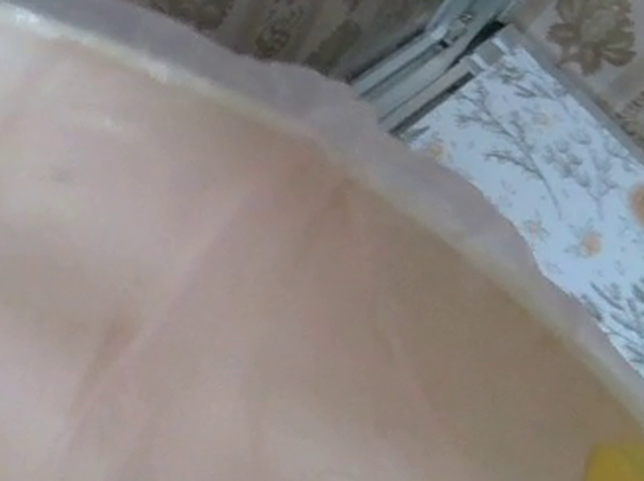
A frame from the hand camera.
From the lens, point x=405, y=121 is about 19.9 inches away.
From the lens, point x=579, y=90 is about 23.0 inches away.
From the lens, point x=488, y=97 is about 21.2 inches away.
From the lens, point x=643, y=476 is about 3.4 inches away.
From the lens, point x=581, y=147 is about 21.6 inches away.
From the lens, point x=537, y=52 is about 23.1 inches away.
